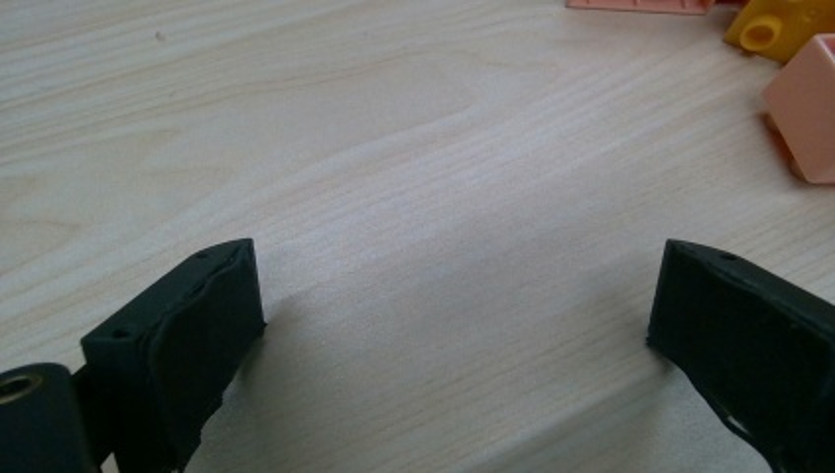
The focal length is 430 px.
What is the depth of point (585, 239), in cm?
10.9
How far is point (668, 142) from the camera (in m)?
0.122
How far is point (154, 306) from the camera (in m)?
0.063
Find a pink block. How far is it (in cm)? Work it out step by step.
Pixel: (798, 93)
Endpoints: (798, 52), (798, 170)
Apparent size = 170 - 52 = 118 px
Physical size ~ 3.1 cm
Distance from the camera = focal length * physical size / apparent size = 430 * 3.1 / 118 = 11.3 cm
